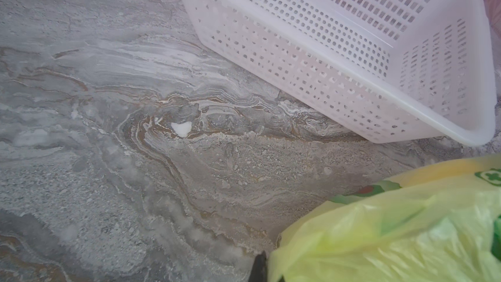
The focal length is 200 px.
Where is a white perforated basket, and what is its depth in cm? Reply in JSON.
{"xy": [377, 50], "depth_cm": 33.5}
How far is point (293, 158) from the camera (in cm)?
23.9
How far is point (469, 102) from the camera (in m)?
0.197
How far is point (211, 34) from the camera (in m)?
0.221
